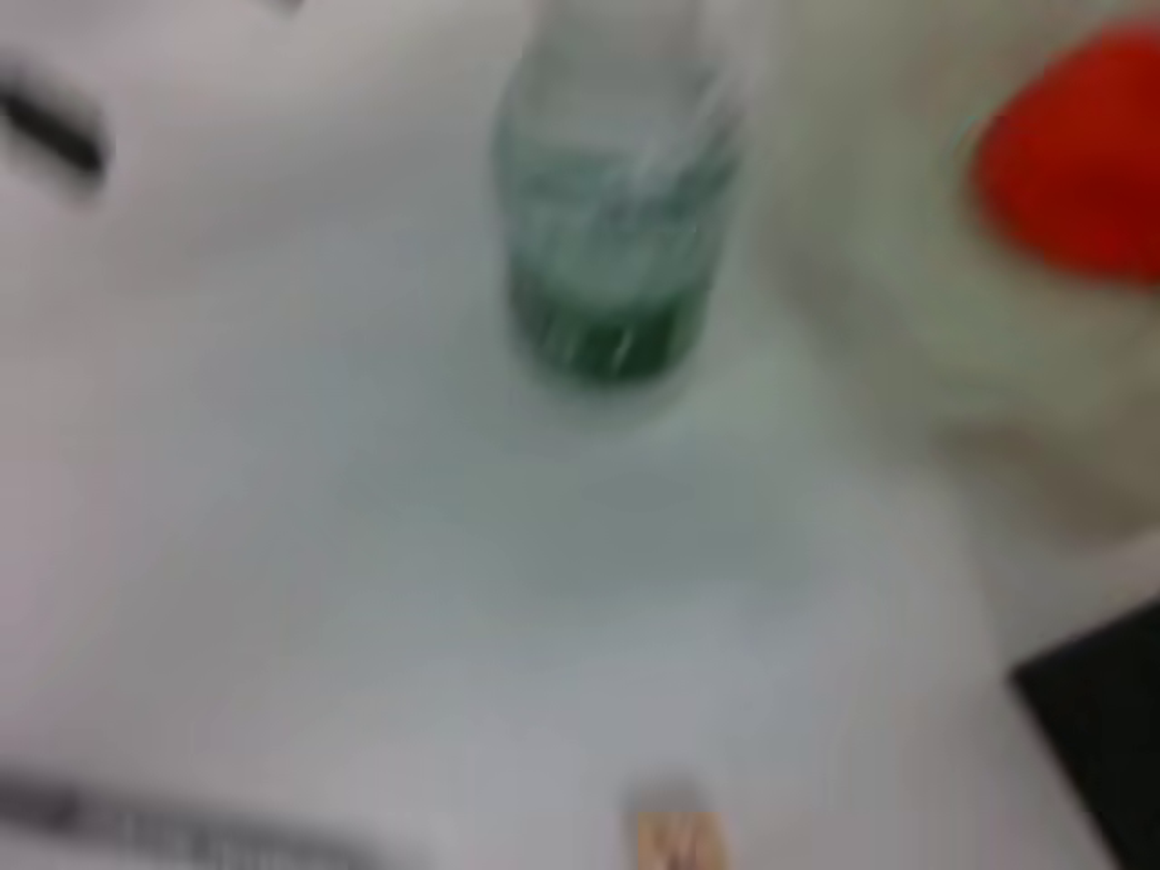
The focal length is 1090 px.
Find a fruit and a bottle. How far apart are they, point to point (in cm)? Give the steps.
Fruit: at (1079, 154), depth ≈ 33.8 cm
Bottle: at (617, 238), depth ≈ 25.3 cm
Difference in the image plane ≈ 14.8 cm
Depth difference = 33.8 - 25.3 = 8.5 cm
Distance = √(difference in the image plane² + depth difference²) = √(14.8² + 8.5²) = 17.1 cm
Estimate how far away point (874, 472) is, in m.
0.355
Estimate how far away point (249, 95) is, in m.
0.413
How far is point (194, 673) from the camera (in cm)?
32.0
